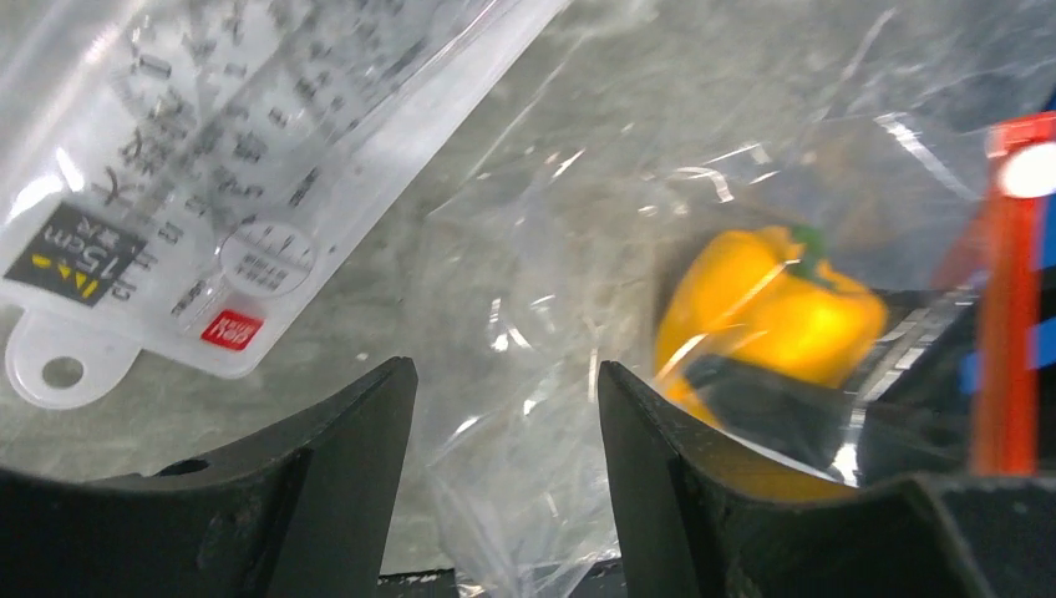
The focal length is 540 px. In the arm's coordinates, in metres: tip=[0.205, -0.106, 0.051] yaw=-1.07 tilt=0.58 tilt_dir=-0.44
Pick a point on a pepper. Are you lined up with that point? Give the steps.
Pepper: pixel (763, 308)
Going straight down, the gripper lands at: (443, 286)
Error right in the image ≈ 0.096 m
Error up in the image ≈ -0.005 m
Image right, in the arm's axes = (cos(yaw), sin(yaw)) = (cos(-1.07), sin(-1.07)) = (0.480, -0.877)
Image up, in the arm's axes = (-sin(yaw), cos(yaw)) = (0.877, 0.480)
Move = error right × image right + error up × image up = 0.096 × (0.480, -0.877) + (-0.005) × (0.877, 0.480) = (0.042, -0.087) m
Goal = tip + move = (0.205, -0.106) + (0.042, -0.087) = (0.247, -0.193) m
Length of the move = √(0.042² + (-0.087)²) = 0.097 m
Lined up (within 0.02 m)? 0.097 ≥ 0.02, so no
